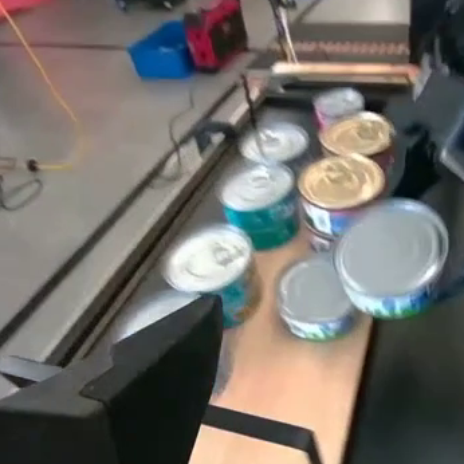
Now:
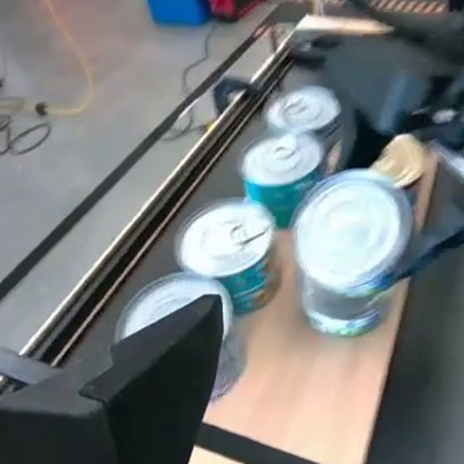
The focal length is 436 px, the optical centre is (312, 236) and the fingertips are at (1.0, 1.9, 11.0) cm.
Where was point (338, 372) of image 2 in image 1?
[317, 372]
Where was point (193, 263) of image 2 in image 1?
[181, 282]
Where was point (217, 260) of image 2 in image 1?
[203, 279]
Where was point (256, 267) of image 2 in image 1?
[237, 284]
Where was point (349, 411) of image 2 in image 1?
[328, 404]
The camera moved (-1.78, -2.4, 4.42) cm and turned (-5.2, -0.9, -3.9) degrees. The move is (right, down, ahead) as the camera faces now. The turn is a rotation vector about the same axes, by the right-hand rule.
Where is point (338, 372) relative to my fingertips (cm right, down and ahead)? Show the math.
In image 1: (317, 372)
Lens distortion: small
Corrected for the turn = (317, 372) rotated by (5.2, 0.9, 3.9) degrees = (316, 330)
Disparity in y = 330 - 372 = -42 px
Pixels from centre = 330 - 236 = 94 px
Depth = (focal length × move down - pixels from centre × move ahead) / disparity = (436 × (-2.4) - 94 × 4.42) / (-42) = (-1046.4 - 415.48) / (-42) = -1461.88 / (-42) = 34.8 cm
Right of the camera = (x - centre x) × depth / focal length = (338 - 312) × 34.8 / 436 = 2.1 cm
Down from the camera = (y - centre y) × depth / focal length = (372 - 236) × 34.8 / 436 = 10.9 cm
Offset = (right, down, depth) - fingertips = (2.1, 10.9, 34.8) - (1.0, 1.9, 11.0) = (1.1, 9.0, 23.8) cm
Would closing now pinch that exact spot? no
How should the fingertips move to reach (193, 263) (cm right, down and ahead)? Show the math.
In image 1: (181, 282)
Lens distortion: small
Corrected for the turn = (181, 282) rotated by (5.2, 0.9, 3.9) degrees = (188, 233)
Disparity in y = 233 - 263 = -30 px
Pixels from centre = 233 - 236 = -3 px
Depth = (focal length × move down - pixels from centre × move ahead) / disparity = (436 × (-2.4) - (-3) × 4.42) / (-30) = (-1046.4 - (-13.26)) / (-30) = -1033.14 / (-30) = 34.4 cm
Right of the camera = (x - centre x) × depth / focal length = (193 - 312) × 34.4 / 436 = -9.4 cm
Down from the camera = (y - centre y) × depth / focal length = (263 - 236) × 34.4 / 436 = 2.1 cm
Offset = (right, down, depth) - fingertips = (-9.4, 2.1, 34.4) - (1.0, 1.9, 11.0) = (-10.4, 0.2, 23.4) cm
Would closing now pinch that exact spot? no
